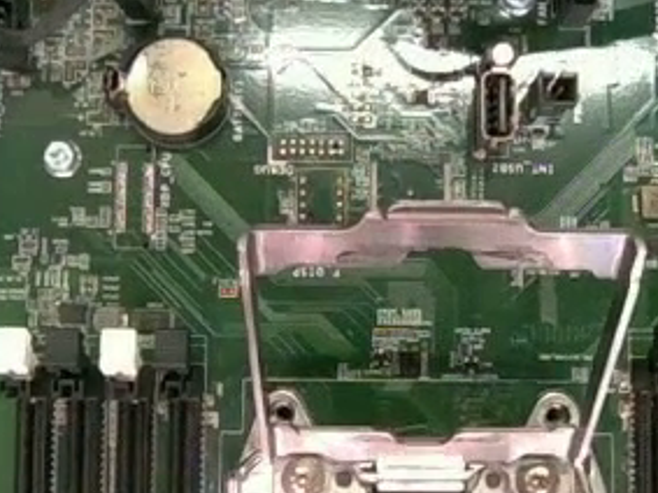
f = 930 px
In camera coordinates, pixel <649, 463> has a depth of 18.1 cm.
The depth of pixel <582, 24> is 19.3 cm.
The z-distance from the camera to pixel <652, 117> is 19.2 cm.
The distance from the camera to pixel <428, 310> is 18.9 cm.
